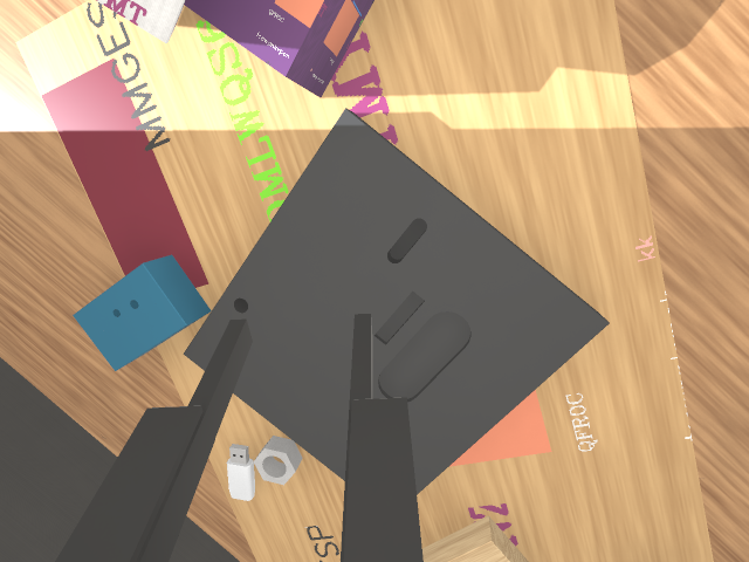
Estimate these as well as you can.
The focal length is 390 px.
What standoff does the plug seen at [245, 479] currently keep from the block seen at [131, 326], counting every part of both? 0.085 metres
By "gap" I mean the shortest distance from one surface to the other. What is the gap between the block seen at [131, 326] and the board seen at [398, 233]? 0.005 metres
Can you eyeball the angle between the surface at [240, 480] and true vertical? 90 degrees
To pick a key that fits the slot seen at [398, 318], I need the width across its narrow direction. 0.008 metres
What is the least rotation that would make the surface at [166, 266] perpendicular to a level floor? 0 degrees
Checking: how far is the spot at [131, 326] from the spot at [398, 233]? 0.170 metres
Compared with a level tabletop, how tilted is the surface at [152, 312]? 0 degrees
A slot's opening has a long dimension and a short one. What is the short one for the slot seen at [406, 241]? 0.008 metres
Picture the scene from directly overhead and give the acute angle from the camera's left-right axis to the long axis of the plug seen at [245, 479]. 89 degrees
